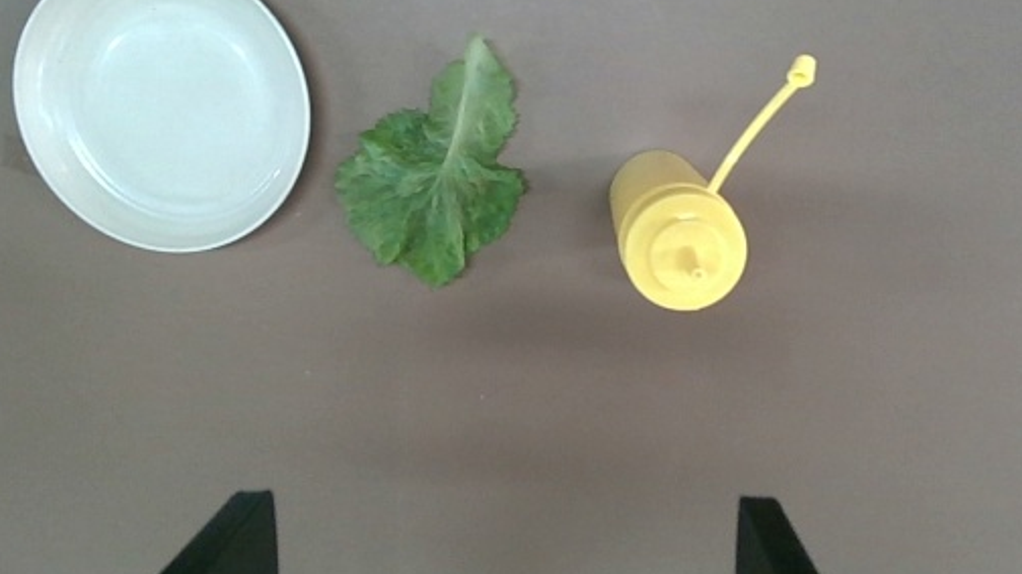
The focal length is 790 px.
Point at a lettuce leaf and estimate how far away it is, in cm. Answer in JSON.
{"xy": [434, 171], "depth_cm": 53.4}
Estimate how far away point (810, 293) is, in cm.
56.9
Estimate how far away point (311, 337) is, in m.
0.582
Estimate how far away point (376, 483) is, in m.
0.608
